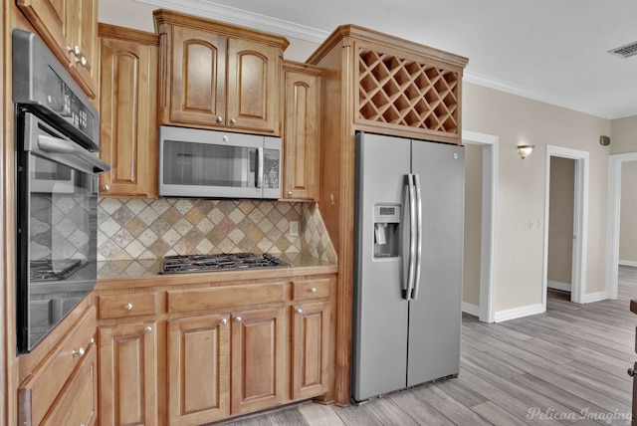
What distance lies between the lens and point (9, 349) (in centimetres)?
83

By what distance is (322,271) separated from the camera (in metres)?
2.30

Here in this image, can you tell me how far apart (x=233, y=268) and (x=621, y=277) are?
27.5ft

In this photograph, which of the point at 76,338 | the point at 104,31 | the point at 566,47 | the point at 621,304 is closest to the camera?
the point at 76,338

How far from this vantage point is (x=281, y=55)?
2.39m

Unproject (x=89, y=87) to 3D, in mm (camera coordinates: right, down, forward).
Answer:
(-989, -543, 1501)

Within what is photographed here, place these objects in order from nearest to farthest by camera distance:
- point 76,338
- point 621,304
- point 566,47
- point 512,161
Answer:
point 76,338 → point 566,47 → point 512,161 → point 621,304

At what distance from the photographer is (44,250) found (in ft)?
3.23

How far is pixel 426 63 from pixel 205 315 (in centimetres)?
233

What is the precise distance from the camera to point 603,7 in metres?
2.59

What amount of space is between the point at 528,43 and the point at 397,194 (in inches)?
82.2

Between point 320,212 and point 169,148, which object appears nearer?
point 169,148

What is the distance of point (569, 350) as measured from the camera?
131 inches

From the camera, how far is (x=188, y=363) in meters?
1.97

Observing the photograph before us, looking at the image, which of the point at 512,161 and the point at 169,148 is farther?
the point at 512,161

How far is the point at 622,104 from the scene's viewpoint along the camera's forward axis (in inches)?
189

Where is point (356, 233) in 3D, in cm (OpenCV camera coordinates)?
(26, 14, 234)

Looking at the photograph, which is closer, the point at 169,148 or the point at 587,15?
the point at 169,148

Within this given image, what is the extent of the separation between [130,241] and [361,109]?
1846mm

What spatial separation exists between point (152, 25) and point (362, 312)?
2.49 m

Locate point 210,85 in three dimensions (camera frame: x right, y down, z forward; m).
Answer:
(-0.68, -0.80, 2.18)

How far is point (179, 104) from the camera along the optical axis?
2115mm

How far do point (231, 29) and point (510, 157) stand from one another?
3506mm
